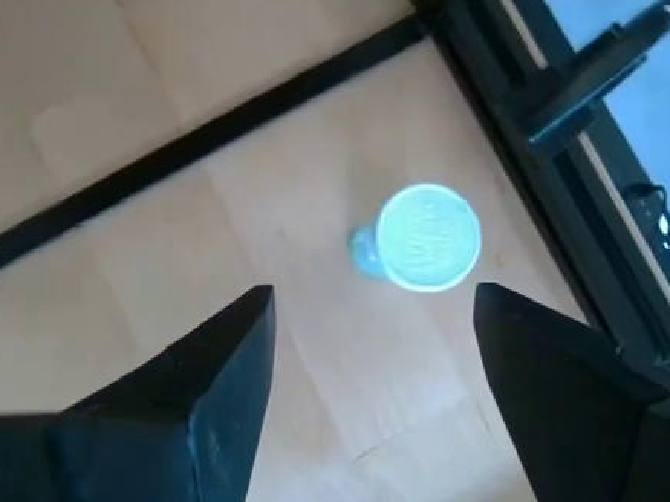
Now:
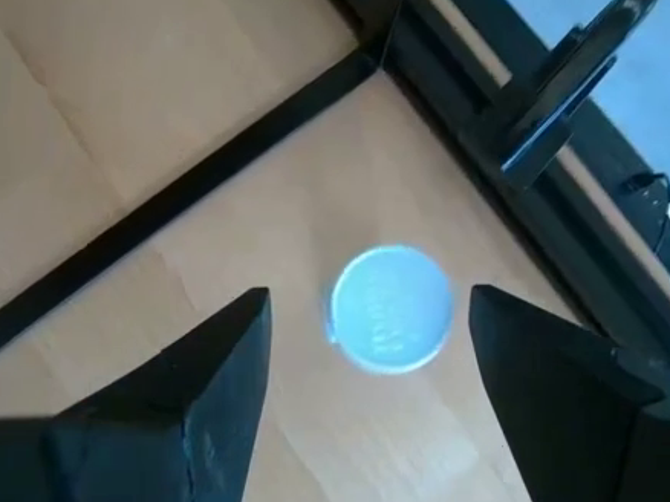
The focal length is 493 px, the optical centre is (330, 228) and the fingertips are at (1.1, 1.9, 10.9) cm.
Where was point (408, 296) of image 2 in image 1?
[445, 227]
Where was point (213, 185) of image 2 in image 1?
[266, 119]
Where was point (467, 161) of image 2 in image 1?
[495, 131]
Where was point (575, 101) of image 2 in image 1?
[604, 91]
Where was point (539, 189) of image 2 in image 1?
[558, 165]
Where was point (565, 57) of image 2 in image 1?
[601, 50]
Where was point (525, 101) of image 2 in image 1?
[558, 85]
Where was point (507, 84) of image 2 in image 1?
[546, 67]
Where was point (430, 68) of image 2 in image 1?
[476, 42]
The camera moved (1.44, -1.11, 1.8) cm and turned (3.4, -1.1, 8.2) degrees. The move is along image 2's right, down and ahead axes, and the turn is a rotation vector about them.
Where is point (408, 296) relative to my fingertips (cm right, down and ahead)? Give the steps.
Same point in image 1: (445, 227)
Lens distortion: small
With the camera's turn undone = (445, 227) rotated by (-3.4, 1.1, -8.2) degrees = (456, 239)
Shift in y = 239 - 296 = -57 px
Pixels from centre = 239 - 228 = 11 px
Depth = (focal length * move down - pixels from centre * move ahead) / shift = (493 * (-1.11) - 11 * 1.8) / (-57) = (-547.23 - 19.8) / (-57) = -567.03 / (-57) = 9.9 cm
Right of the camera = (x - centre x) * depth / focal length = (408 - 330) * 9.9 / 493 = 1.6 cm
Down from the camera = (y - centre y) * depth / focal length = (296 - 228) * 9.9 / 493 = 1.4 cm
From the fingertips = (right, down, depth) - fingertips = (1.6, 1.4, 9.9) - (1.1, 1.9, 10.9) = (0.5, -0.5, -1.0) cm
If I closed now, would that point be between the fingertips? yes
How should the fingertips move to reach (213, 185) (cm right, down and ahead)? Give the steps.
Same point in image 1: (266, 119)
Lens distortion: small
With the camera's turn undone = (266, 119) rotated by (-3.4, 1.1, -8.2) degrees = (264, 159)
Shift in x = 264 - 213 = 51 px
Pixels from centre = 264 - 330 = -66 px
Depth = (focal length * move right - pixels from centre * move ahead) / shift = (493 * 1.44 - (-66) * 1.8) / 51 = (709.92 - (-118.8)) / 51 = 828.72 / 51 = 16.2 cm
Right of the camera = (x - centre x) * depth / focal length = (213 - 330) * 16.2 / 493 = -3.8 cm
Down from the camera = (y - centre y) * depth / focal length = (185 - 228) * 16.2 / 493 = -1.4 cm
From the fingertips = (right, down, depth) - fingertips = (-3.8, -1.4, 16.2) - (1.1, 1.9, 10.9) = (-4.9, -3.3, 5.3) cm
If I closed now, would that point be between the fingertips? no
